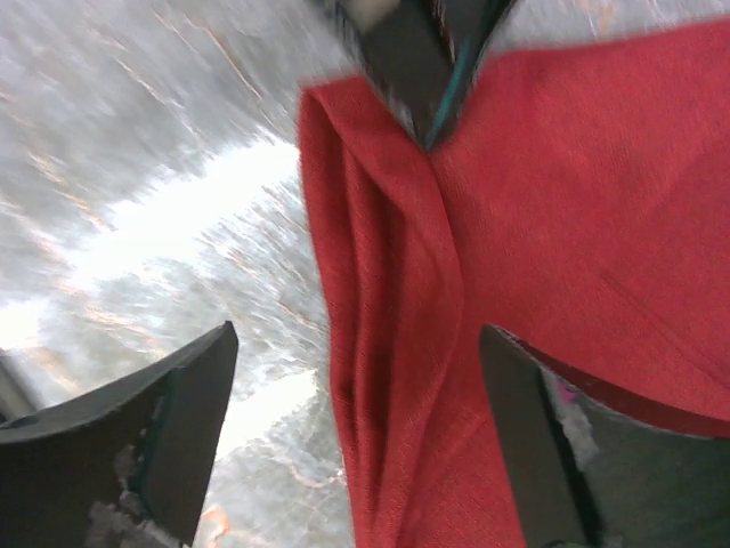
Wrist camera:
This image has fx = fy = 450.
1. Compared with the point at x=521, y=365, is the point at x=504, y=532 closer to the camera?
No.
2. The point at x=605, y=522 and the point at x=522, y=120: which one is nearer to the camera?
point at x=605, y=522
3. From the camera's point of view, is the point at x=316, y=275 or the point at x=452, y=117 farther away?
point at x=316, y=275
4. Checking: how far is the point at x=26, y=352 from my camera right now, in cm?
20.4
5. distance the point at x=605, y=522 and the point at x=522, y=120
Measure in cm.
16.4
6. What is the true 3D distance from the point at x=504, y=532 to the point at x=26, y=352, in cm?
24.0
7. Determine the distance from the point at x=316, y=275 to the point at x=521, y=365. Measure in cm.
11.1
